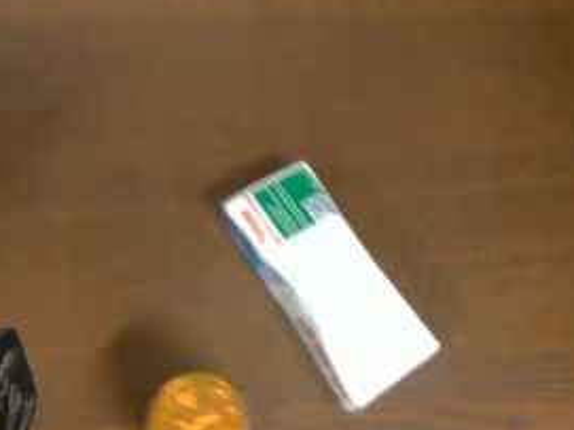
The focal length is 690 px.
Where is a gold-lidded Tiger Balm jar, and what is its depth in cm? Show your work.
Pixel: (200, 416)
Opposite edges: (147, 426), (246, 426)
Size in the image = 246 - 147 = 99 px
Physical size: about 4.1 cm
Depth = focal length * physical size / size in the image = 690 * 4.1 / 99 = 28.6 cm
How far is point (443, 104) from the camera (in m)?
0.45
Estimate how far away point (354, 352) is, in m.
0.33
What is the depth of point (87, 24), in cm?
43.5
